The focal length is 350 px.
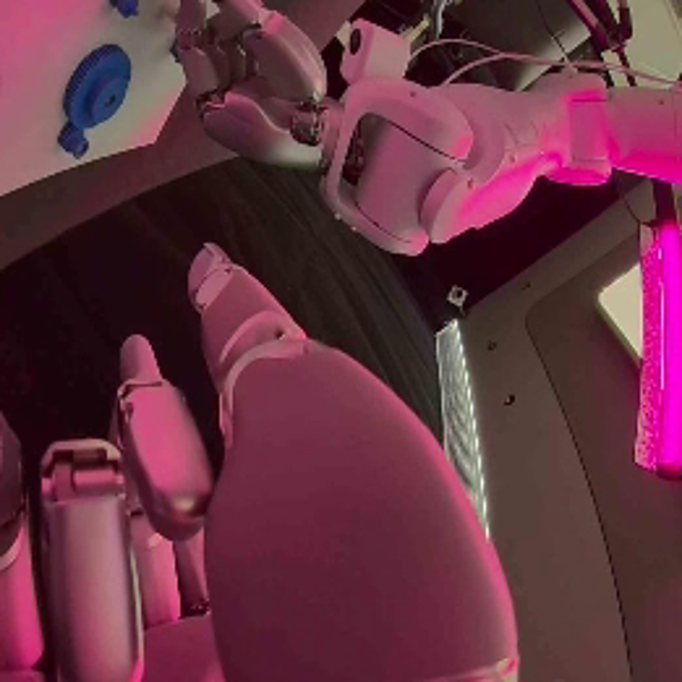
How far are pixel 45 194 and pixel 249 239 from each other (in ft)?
2.997

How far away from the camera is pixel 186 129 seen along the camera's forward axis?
0.431 meters

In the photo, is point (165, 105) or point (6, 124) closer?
point (6, 124)

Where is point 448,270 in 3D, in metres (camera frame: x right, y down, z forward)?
(0.848, -0.447, 2.774)

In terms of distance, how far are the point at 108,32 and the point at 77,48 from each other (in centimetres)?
2.7

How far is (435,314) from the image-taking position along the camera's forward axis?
9.381ft

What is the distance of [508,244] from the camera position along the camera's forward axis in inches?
107.68

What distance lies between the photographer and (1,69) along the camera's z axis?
0.381ft

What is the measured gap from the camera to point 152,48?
0.239m

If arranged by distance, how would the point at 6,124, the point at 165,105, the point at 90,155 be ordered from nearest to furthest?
the point at 6,124
the point at 90,155
the point at 165,105

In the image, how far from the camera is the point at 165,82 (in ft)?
0.973

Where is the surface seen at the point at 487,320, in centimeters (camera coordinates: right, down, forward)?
(111.0, -14.6, 263.3)

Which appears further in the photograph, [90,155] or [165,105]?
[165,105]

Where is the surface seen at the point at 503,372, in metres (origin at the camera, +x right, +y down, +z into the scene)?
(1.035, 0.129, 2.179)

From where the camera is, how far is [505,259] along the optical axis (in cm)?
276.3

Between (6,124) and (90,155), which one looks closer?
(6,124)

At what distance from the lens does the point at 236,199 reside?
116.5 cm

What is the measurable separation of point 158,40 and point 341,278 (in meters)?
1.552

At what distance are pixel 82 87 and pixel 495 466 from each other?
1957 millimetres

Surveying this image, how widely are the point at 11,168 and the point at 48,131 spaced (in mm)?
36

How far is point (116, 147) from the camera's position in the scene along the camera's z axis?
29.7 centimetres

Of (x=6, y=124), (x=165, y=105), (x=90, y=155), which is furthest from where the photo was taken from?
(x=165, y=105)

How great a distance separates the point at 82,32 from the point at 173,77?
0.494 feet
